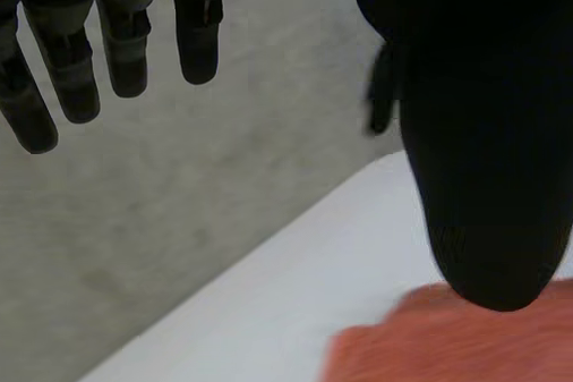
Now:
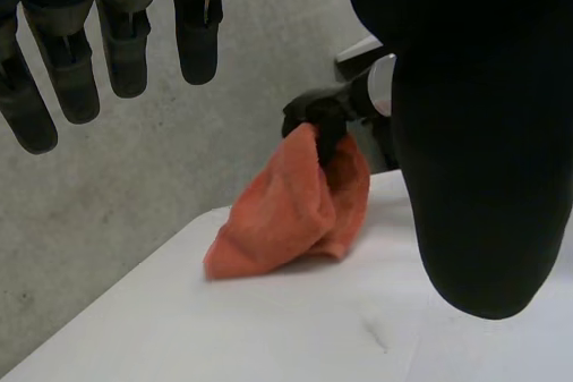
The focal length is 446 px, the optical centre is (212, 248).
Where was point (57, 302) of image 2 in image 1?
[229, 241]
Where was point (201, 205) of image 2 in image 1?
[375, 151]
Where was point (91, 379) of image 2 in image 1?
[259, 303]
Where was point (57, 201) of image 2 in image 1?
[230, 145]
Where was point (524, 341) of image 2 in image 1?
out of view
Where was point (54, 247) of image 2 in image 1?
[228, 189]
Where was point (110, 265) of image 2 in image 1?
[279, 209]
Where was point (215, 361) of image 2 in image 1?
[387, 286]
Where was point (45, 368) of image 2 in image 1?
[218, 296]
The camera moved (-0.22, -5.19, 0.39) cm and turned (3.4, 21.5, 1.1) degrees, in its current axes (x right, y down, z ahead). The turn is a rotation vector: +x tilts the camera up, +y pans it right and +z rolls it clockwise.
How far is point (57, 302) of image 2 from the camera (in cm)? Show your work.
In image 1: (229, 241)
Lens distortion: small
With the camera's turn undone = (229, 241) rotated by (-3.4, -21.5, -1.1) degrees = (56, 270)
Disparity in y = 270 − 302 = -32 px
Pixels from centre = 270 − 248 = 22 px
Depth = (focal length × move down − pixels from centre × move ahead) / disparity = (446 × (-5.19) − 22 × 0.39) / (-32) = (-2314.74 − 8.58) / (-32) = -2323.32 / (-32) = 72.6 cm
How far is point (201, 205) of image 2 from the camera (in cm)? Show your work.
In image 1: (375, 151)
Lens distortion: small
With the camera's turn undone = (375, 151) rotated by (-3.4, -21.5, -1.1) degrees = (199, 182)
Disparity in y = 182 − 205 = -23 px
Pixels from centre = 182 − 248 = -66 px
Depth = (focal length × move down − pixels from centre × move ahead) / disparity = (446 × (-5.19) − (-66) × 0.39) / (-23) = (-2314.74 − (-25.74)) / (-23) = -2289 / (-23) = 99.5 cm
